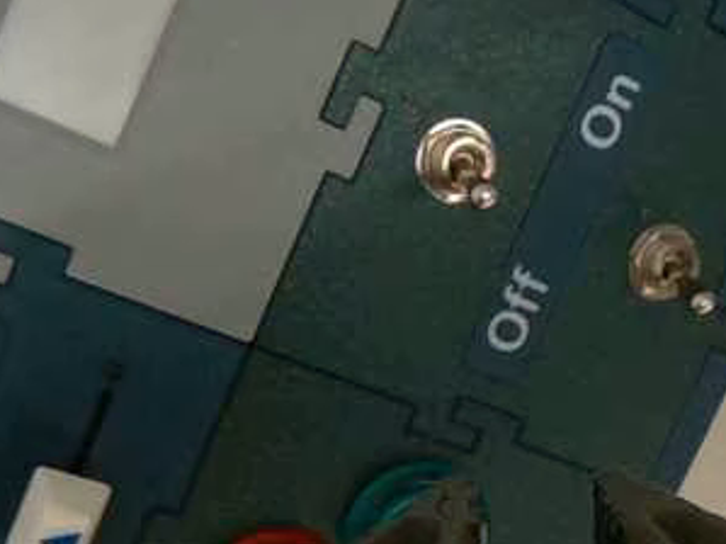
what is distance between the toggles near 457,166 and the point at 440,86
16 mm.
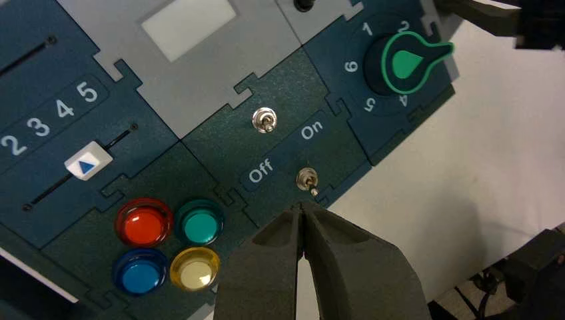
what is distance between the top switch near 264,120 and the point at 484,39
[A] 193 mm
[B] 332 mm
B
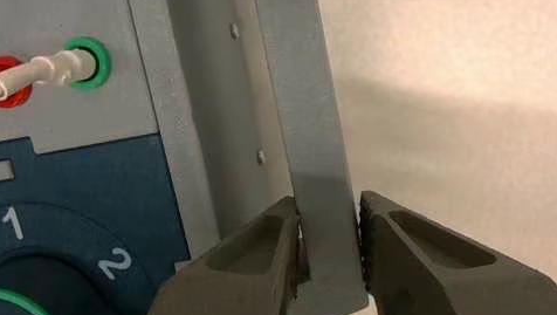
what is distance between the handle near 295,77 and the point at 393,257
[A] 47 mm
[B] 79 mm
A
